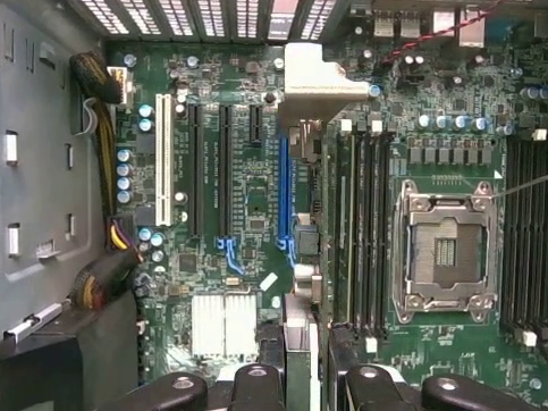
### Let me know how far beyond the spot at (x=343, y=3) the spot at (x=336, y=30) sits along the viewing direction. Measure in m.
0.060 meters

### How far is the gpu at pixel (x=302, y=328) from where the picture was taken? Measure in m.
0.138 meters

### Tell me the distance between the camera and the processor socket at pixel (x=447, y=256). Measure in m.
0.316 meters

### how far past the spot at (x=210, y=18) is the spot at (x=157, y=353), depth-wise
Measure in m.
0.048 meters

